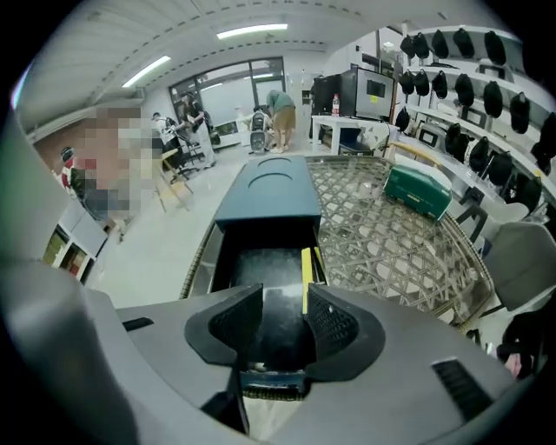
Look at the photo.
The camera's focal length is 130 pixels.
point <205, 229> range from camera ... 118.7 cm
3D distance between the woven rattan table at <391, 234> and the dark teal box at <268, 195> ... 24.7 cm
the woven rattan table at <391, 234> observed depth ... 21.9 cm
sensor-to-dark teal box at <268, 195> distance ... 20.0 cm
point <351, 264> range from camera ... 19.0 cm
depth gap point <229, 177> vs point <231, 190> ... 174.3 cm
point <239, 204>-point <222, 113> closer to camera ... point <239, 204>
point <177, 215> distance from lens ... 141.0 cm
